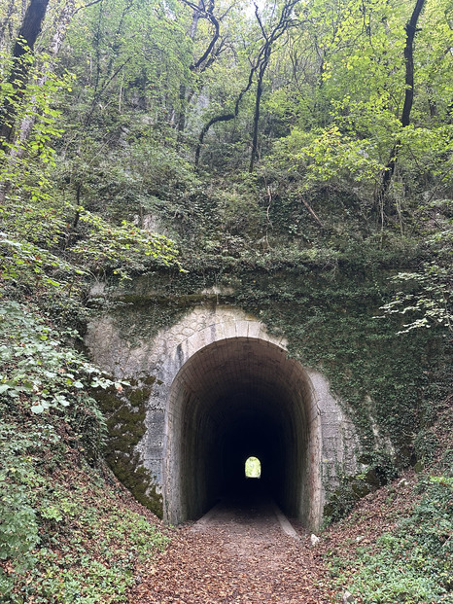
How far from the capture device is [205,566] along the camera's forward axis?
226 inches

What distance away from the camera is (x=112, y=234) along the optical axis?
612cm

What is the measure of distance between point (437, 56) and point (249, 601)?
12.8 metres

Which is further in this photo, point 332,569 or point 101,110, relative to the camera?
point 101,110

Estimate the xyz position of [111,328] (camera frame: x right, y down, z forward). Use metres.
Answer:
(-2.86, 0.65, 8.80)

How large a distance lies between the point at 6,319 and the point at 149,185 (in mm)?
8122

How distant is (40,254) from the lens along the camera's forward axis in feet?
14.9

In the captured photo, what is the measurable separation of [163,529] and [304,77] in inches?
695

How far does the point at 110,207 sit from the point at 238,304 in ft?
16.0

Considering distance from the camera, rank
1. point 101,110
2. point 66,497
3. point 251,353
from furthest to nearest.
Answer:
point 101,110 > point 251,353 > point 66,497

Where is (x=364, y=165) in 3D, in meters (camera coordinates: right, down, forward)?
(3.91, -3.87, 10.09)

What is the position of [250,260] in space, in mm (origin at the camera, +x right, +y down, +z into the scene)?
(621, -1090, 9250)

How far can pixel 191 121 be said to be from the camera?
49.8 feet

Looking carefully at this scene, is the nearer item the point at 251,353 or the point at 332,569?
the point at 332,569

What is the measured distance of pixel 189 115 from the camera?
48.9 feet

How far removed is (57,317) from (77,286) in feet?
2.77

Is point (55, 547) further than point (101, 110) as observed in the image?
No

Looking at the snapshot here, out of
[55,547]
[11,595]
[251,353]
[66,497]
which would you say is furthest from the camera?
[251,353]

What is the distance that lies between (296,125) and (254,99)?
252cm

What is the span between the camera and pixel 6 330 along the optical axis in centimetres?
342

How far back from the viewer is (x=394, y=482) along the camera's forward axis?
7043mm

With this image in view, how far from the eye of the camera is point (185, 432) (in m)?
9.82

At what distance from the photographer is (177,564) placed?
5.55 m
